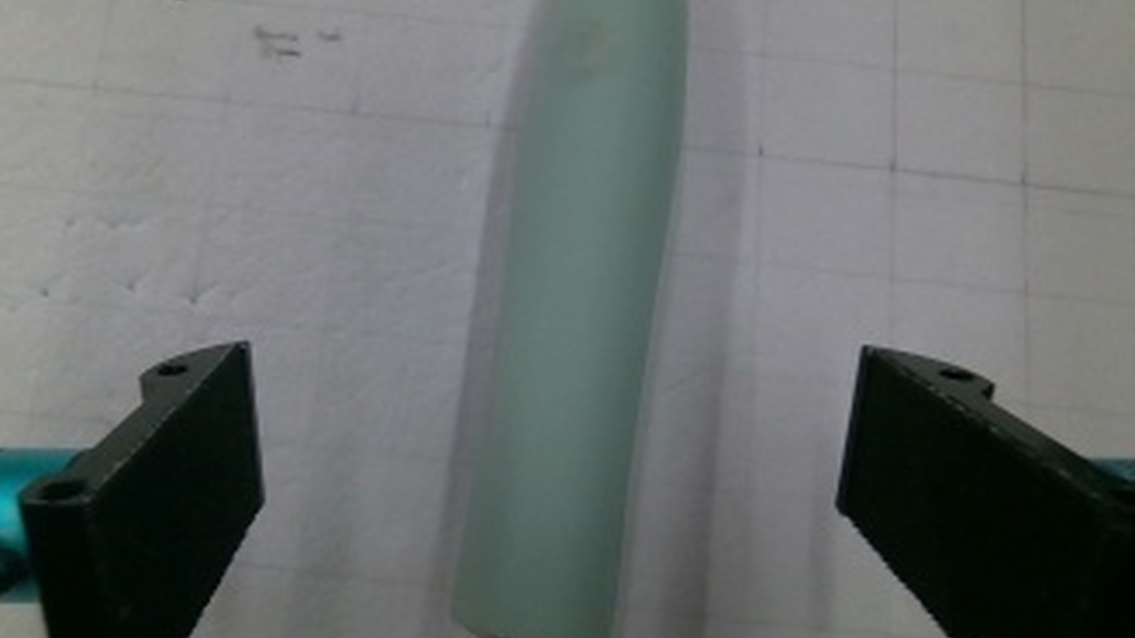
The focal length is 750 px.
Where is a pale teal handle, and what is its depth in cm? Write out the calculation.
Position in the image: (605, 108)
Edge pixels: (504, 277), (654, 298)
Span in pixels = √((654 - 504)² + (298 - 277)²) = 151 px
Physical span ≈ 2.2 cm
Distance from the camera = focal length × physical span / span in pixels = 750 × 2.2 / 151 = 10.9 cm
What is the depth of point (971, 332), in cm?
12.8
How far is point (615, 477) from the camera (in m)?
0.104
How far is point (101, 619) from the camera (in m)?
0.065
